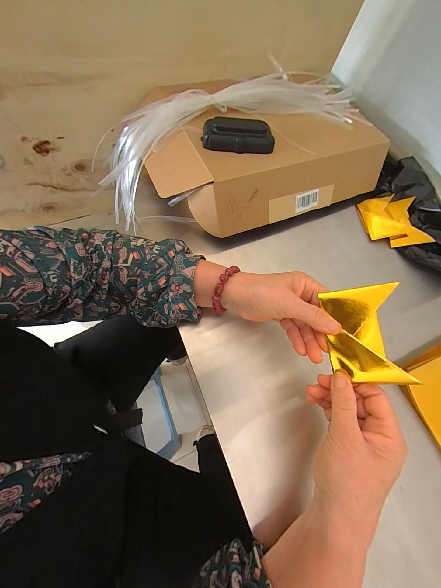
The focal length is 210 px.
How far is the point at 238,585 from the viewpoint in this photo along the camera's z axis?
0.637 feet

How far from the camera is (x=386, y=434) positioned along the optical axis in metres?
0.191

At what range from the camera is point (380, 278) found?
1.209 ft

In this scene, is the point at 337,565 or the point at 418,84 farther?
the point at 418,84

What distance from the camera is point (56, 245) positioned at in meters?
0.241

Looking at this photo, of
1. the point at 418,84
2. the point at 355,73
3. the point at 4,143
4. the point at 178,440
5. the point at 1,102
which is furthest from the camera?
the point at 178,440

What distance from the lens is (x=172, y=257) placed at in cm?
26.3

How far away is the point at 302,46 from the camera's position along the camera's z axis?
0.408 metres

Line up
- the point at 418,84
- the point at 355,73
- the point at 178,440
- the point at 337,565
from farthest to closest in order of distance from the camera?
1. the point at 178,440
2. the point at 355,73
3. the point at 418,84
4. the point at 337,565

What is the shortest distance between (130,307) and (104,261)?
7.3 cm

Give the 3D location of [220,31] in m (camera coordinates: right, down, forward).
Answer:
(-0.001, -0.406, 0.329)

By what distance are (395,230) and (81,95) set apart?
57.9cm

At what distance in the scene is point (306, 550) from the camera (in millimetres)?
183

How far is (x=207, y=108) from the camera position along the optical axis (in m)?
0.347

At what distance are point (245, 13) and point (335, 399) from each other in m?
0.549

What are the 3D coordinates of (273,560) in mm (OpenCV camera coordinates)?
(51, 253, 201)

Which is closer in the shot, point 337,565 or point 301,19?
point 337,565

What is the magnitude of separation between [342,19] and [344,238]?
16.62 inches

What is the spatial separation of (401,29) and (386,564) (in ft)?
2.810

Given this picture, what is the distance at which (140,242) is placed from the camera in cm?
28.1

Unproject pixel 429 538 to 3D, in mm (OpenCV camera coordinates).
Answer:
(233, 273, 236)

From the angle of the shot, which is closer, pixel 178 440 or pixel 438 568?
pixel 438 568

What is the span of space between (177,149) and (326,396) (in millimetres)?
398
